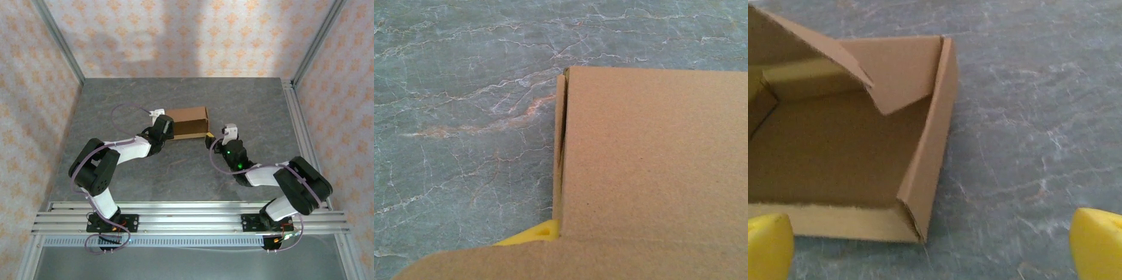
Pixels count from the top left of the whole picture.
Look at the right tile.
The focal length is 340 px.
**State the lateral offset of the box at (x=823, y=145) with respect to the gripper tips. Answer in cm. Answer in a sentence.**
The side-to-side move that centers the gripper on the box at (x=823, y=145) is 9.1 cm to the left.

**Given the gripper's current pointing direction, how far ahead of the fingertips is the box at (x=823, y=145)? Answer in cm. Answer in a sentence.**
Only counting the approach direction, the box at (x=823, y=145) is forward of the fingertip plane by 17.1 cm.

